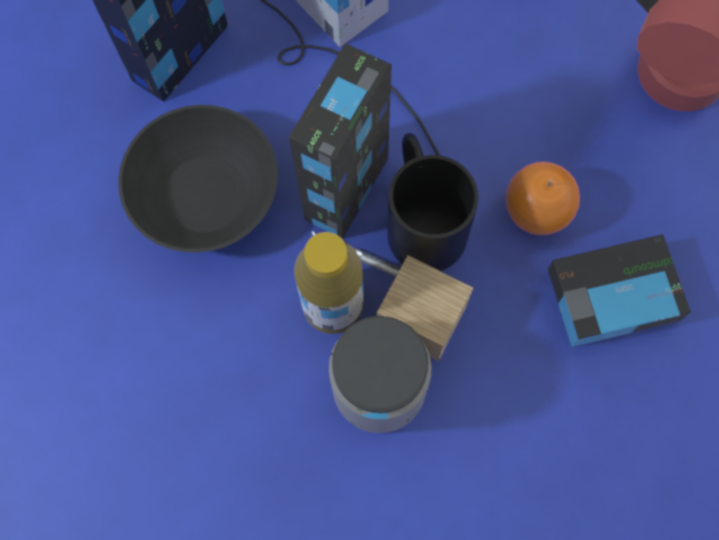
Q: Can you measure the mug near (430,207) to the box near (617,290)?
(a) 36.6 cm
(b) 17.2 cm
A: (b) 17.2 cm
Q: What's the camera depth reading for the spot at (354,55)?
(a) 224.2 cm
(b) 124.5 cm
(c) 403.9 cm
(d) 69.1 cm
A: (d) 69.1 cm
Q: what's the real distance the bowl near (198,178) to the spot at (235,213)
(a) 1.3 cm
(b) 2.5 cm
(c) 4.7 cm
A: (c) 4.7 cm
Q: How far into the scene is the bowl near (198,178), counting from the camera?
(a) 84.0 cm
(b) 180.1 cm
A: (a) 84.0 cm
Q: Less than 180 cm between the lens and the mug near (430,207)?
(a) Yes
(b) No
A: (a) Yes
